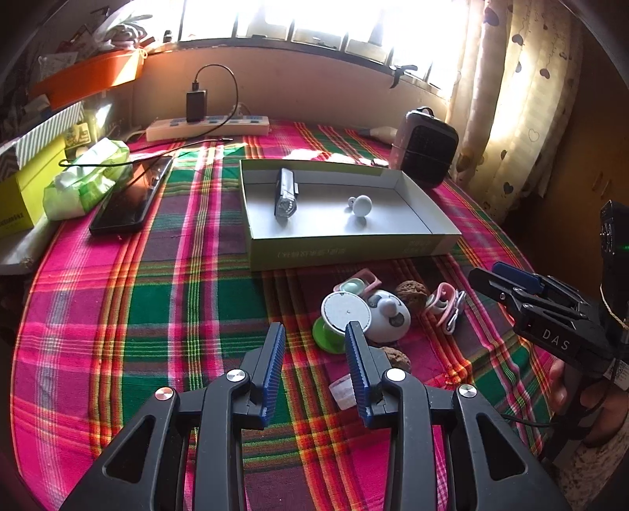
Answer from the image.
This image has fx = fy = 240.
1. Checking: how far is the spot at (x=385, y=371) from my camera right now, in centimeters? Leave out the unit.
8
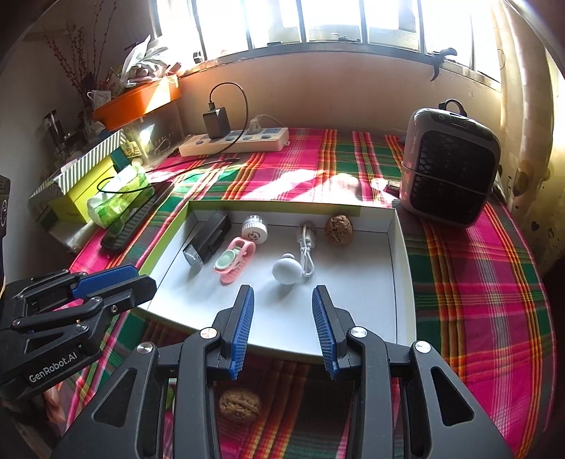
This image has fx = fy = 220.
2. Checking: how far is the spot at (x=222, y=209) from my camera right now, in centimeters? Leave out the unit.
25
